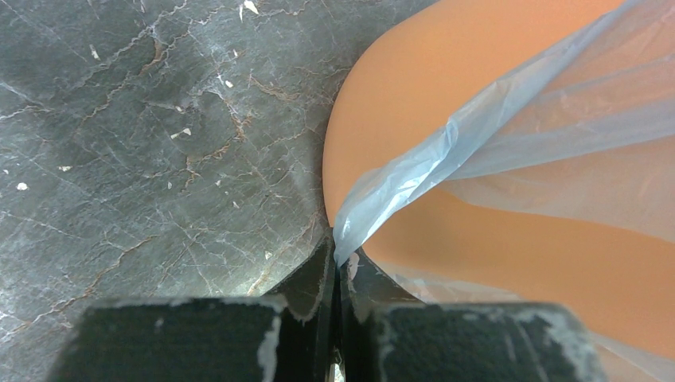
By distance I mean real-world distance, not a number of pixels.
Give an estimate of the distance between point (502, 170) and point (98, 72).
Somewhere around 6.5 in.
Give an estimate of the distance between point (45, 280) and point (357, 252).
Somewhere around 4.6 in.
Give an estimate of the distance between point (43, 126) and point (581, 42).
Somewhere around 7.7 in.
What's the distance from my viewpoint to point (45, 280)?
About 4.9 in from the camera.
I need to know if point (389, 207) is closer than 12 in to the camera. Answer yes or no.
Yes.
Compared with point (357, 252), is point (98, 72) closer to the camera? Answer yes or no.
No.
